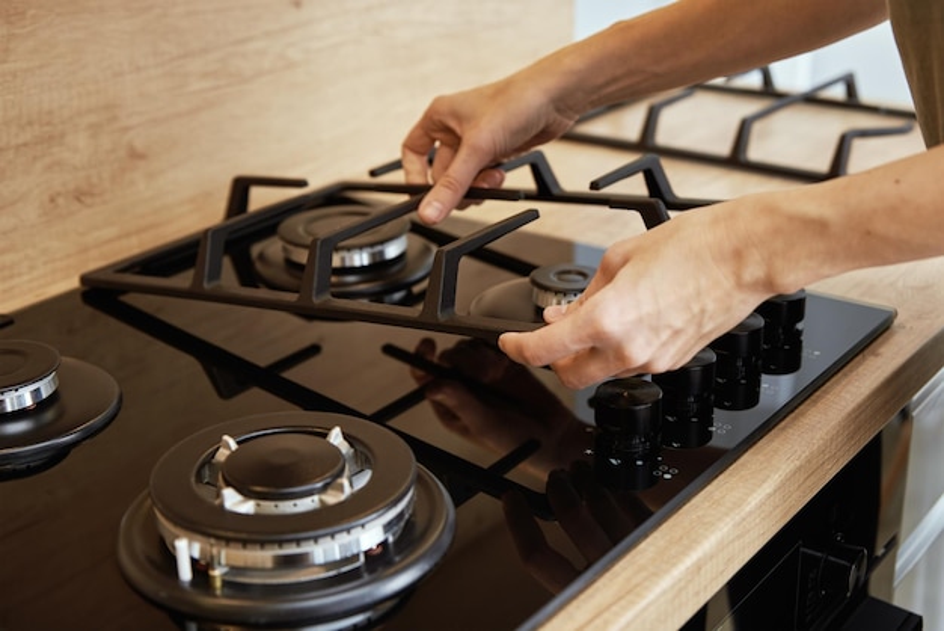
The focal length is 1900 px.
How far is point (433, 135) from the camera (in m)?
1.256
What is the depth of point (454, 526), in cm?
90.0
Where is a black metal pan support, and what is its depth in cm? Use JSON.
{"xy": [317, 298], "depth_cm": 107.0}
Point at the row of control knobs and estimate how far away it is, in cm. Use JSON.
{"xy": [692, 394], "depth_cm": 98.4}
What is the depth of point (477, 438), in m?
0.989
